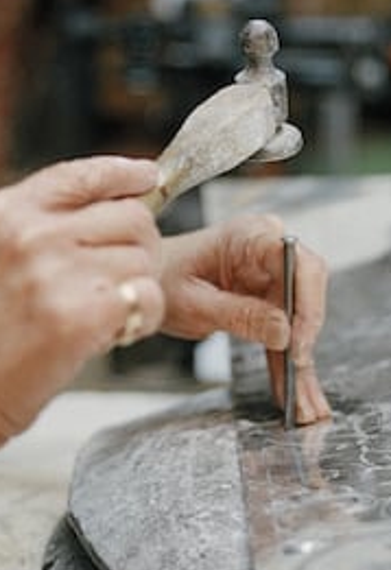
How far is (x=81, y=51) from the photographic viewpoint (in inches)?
199

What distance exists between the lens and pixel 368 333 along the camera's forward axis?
1.43m

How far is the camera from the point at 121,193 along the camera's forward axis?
1.02 m

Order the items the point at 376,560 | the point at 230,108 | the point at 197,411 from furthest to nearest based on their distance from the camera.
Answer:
the point at 197,411 > the point at 230,108 > the point at 376,560

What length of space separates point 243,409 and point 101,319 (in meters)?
0.35

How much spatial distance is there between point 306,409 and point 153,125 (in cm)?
378

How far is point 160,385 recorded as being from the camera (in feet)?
6.91

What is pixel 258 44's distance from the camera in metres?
1.10

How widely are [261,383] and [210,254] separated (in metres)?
0.12

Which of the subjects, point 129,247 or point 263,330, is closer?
point 129,247

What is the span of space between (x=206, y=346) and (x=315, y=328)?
978 mm

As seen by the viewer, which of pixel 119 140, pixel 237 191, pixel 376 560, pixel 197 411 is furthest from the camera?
pixel 119 140

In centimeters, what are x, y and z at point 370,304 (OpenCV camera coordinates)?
(18, 2, 152)

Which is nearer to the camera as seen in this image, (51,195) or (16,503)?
(51,195)

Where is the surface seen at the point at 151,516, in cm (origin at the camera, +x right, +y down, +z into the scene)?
(-3, 17, 110)

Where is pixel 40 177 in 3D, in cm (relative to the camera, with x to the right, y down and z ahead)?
(-10, -7, 99)

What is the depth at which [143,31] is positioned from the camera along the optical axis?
280 cm

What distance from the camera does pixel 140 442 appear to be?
4.15ft

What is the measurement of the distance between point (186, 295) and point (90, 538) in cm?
26

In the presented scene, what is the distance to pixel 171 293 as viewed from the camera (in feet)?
4.31

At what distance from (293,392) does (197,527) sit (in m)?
0.18

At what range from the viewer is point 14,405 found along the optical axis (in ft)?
3.14

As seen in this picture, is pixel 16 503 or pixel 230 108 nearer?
pixel 230 108
